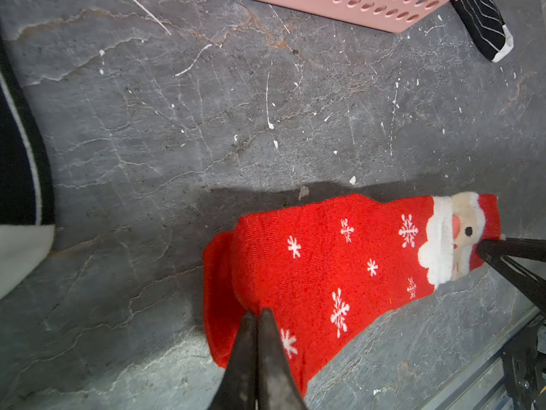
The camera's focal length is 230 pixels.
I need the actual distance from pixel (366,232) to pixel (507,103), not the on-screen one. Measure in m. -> 0.377 meters.
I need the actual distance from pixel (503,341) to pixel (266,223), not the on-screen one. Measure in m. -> 0.369 meters.
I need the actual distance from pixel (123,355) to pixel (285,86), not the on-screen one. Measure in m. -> 0.183 meters.
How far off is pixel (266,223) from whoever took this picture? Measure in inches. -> 4.7 inches.
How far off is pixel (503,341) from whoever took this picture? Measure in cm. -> 30.6 centimeters.
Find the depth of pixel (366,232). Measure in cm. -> 16.2 centimeters.
